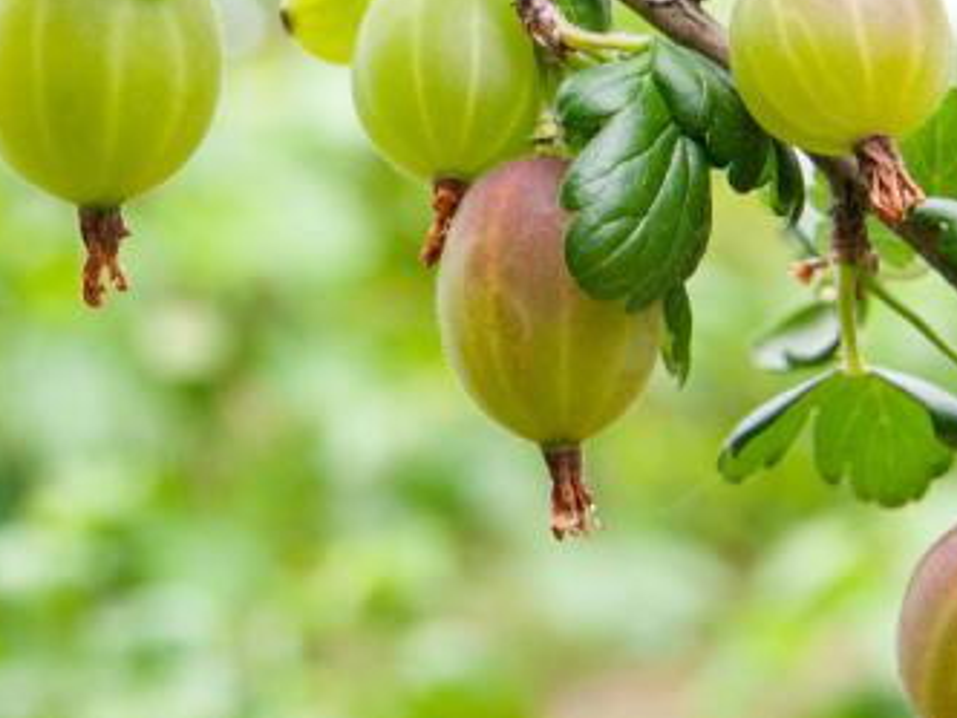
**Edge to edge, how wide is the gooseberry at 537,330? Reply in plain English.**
1.8 cm, roughly.

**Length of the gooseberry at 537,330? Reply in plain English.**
It measures roughly 3.0 cm.

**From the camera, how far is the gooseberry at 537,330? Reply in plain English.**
Approximately 22.9 cm.

